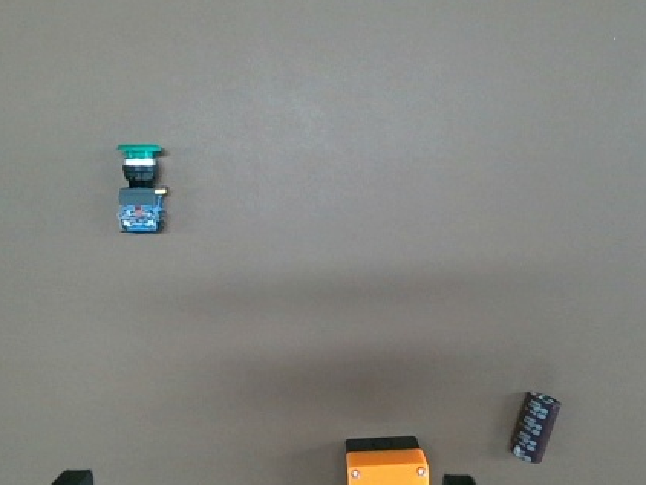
The surface at (x=366, y=218) — depth, in centimeters? Round it.

56

I need the actual distance from the surface at (x=159, y=364) to the surface at (x=193, y=268), not the on-screen one. (Unit: centimeters) Round it.

10

Depth estimate for the surface at (x=159, y=364), please. (Unit: centimeters) Round it.

57

Where along the depth axis is the surface at (x=326, y=244), counting from the camera, in centimeters? Round it.

56

How far is the surface at (x=193, y=268) from where the picture was taken, in centimeters? Round it.

56

the depth at the surface at (x=355, y=184), in centimeters? Round it.

56

distance camera the surface at (x=584, y=429)
(Unit: centimeters) Round it.

58

Could you estimate how far the surface at (x=496, y=113) is from the camera, in centimeters? Round it.

55

